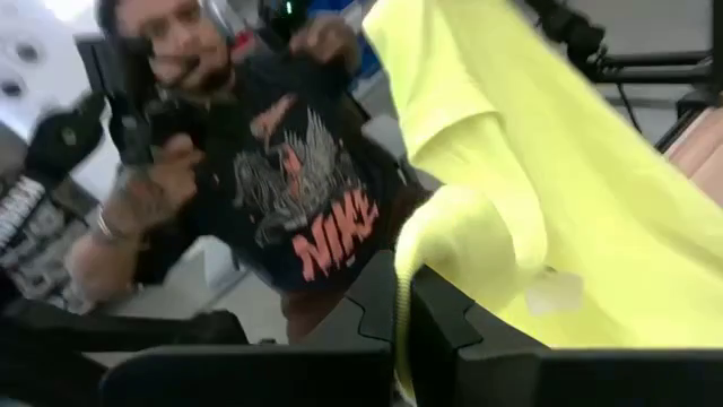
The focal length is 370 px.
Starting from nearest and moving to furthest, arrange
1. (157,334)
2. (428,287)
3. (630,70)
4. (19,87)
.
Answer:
(428,287)
(157,334)
(630,70)
(19,87)

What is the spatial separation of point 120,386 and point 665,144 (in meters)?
0.739

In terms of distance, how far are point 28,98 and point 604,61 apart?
3736 mm

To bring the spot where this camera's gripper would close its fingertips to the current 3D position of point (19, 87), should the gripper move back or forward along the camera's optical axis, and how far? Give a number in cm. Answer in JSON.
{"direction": "forward", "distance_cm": 265.5}

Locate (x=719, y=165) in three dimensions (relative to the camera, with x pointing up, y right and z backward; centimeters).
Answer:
(5.6, 49.1, -49.6)

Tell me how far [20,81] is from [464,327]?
12.747ft

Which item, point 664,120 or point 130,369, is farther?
point 664,120

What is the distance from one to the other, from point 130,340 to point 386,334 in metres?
0.591

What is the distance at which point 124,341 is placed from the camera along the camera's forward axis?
0.516 m

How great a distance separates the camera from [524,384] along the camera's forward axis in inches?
1.57

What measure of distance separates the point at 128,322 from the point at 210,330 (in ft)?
0.381

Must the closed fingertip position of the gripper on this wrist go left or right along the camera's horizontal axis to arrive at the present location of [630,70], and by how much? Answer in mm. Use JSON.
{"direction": "right", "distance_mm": 519}

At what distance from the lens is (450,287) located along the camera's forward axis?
81mm

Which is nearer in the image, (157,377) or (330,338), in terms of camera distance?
(157,377)

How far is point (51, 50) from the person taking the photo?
9.228 ft

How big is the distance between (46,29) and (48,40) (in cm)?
7.3

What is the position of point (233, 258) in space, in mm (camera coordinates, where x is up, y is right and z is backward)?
(-152, -376, -1066)

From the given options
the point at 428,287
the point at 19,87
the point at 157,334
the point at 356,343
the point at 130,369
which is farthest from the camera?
the point at 19,87

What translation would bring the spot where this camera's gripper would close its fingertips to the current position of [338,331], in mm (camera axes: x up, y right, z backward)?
(-3, -14, 48)

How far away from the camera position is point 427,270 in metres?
0.091

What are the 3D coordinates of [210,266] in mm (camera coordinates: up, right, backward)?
(-181, -454, -1094)

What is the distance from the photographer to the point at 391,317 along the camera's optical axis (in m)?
0.068

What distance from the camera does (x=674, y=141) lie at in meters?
0.561

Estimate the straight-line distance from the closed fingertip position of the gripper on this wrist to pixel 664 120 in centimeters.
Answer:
77.9

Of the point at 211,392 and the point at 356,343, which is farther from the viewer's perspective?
the point at 356,343

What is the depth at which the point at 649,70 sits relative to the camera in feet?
2.236

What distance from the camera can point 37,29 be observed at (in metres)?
2.758
